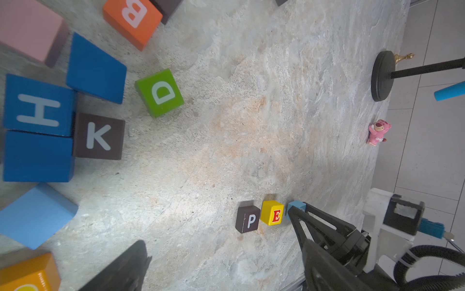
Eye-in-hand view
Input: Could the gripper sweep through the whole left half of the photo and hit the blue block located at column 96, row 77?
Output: yes
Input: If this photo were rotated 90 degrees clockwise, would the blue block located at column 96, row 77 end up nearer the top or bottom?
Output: top
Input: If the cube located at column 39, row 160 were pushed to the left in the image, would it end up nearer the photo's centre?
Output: no
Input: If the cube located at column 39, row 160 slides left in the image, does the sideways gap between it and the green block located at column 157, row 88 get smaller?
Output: no
